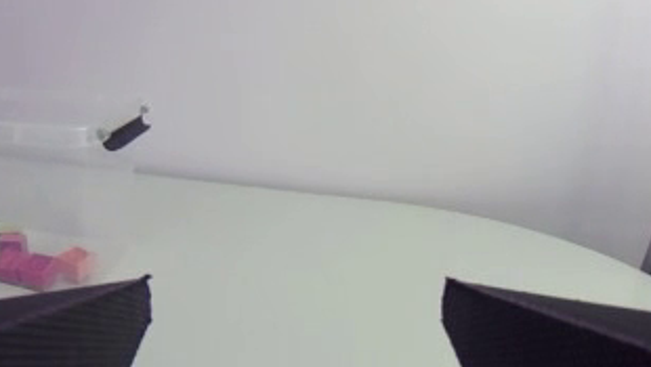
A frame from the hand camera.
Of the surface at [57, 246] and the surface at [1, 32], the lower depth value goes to the surface at [57, 246].
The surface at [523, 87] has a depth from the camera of 74.1 centimetres.
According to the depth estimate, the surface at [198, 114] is 76.3 centimetres from the camera.
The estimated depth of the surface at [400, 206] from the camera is 78.3 centimetres.
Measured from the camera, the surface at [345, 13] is 70.4 centimetres away.
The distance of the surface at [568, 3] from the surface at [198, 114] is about 65.2 centimetres.
